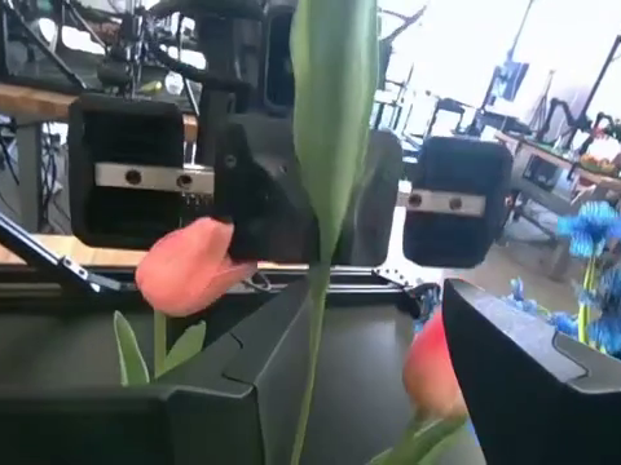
Prompt: For this image, determine the depth of the spot at pixel column 186, row 173.
A: 501 mm
B: 167 mm
C: 347 mm
D: 241 mm
Response: B

Prompt: the depth at the spot at pixel column 550, row 142?
A: 3389 mm
B: 30527 mm
C: 14671 mm
D: 7051 mm
Response: A

Prompt: What's the camera's distance to the spot at pixel column 117, row 133?
A: 488 mm
B: 286 mm
C: 167 mm
Response: C

Prompt: The spot at pixel column 603, row 194 is how far from the camera?
A: 873 mm
B: 494 mm
C: 2731 mm
D: 1544 mm
Response: C

Prompt: Along the viewing direction, how far away is the spot at pixel column 515, row 233?
A: 2045 mm
B: 5809 mm
C: 9792 mm
D: 3446 mm
Response: D

Prompt: how far away is the spot at pixel column 148, row 309 from the camera in this shot
A: 371 mm
B: 586 mm
Response: B

Prompt: What depth does the camera see the spot at pixel column 399, row 350 at?
A: 418 mm
B: 901 mm
C: 613 mm
Response: C

Prompt: If you measured straight from the spot at pixel column 186, row 173 to the spot at pixel column 603, row 194 with a ruler, what would you get?
A: 6455 mm
B: 3317 mm
C: 12560 mm
Response: B

